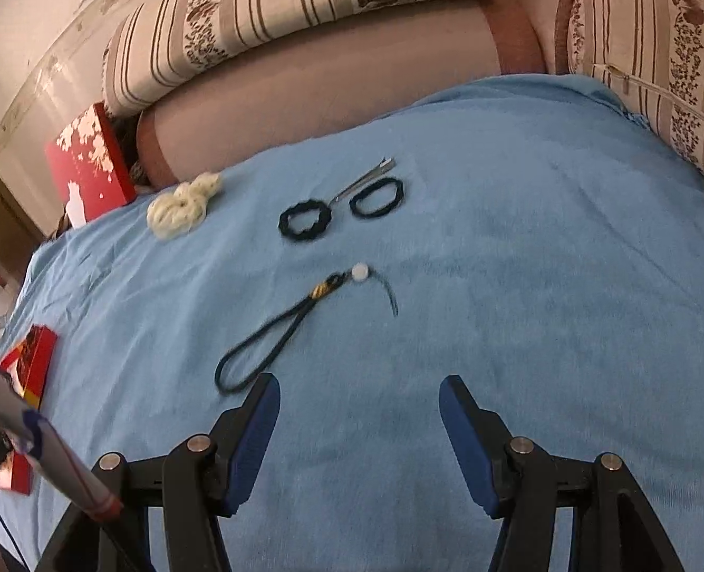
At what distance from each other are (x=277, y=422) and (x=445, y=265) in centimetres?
15.6

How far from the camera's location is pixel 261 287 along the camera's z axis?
0.268 m

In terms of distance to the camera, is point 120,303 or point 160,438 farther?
point 120,303

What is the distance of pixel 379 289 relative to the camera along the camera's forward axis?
0.760ft

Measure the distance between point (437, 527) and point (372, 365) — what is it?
4.14 inches

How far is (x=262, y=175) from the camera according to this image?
416 mm

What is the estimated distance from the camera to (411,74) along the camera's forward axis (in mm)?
419

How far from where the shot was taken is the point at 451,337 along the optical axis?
18.9cm

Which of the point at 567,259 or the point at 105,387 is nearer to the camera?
the point at 567,259

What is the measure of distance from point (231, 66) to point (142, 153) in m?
0.266

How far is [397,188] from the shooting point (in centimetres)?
28.7

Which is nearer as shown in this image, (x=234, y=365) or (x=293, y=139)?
(x=234, y=365)

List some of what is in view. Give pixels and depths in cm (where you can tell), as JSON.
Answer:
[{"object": "metal clip", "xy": [364, 178], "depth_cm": 32.6}, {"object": "cream scrunchie", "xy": [183, 206], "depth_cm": 38.6}, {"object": "black cord bracelet", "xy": [264, 338]}, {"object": "red carton", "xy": [90, 164]}]

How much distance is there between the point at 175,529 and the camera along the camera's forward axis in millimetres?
44

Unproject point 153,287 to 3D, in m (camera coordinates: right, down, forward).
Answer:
(-0.229, 0.000, 0.323)

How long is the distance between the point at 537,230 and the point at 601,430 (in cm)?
15.0

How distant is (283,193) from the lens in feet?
1.178

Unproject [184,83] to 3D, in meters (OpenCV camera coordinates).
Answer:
(-0.303, -0.367, 0.441)
